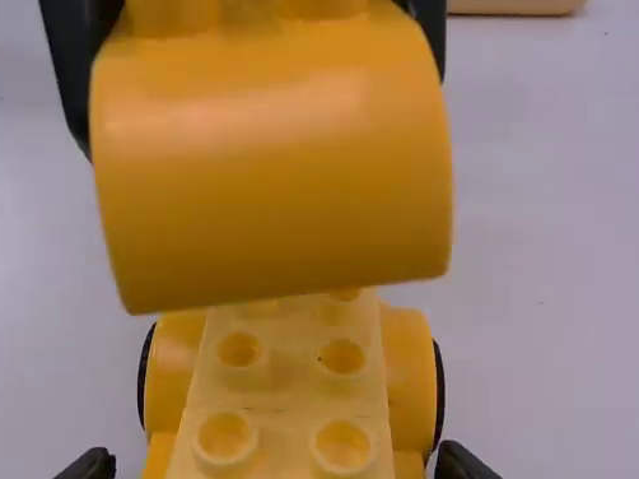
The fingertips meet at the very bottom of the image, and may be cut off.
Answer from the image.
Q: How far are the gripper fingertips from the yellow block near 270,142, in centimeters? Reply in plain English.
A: Distance from the claw tips to the yellow block near 270,142 is estimated at 7 centimeters.
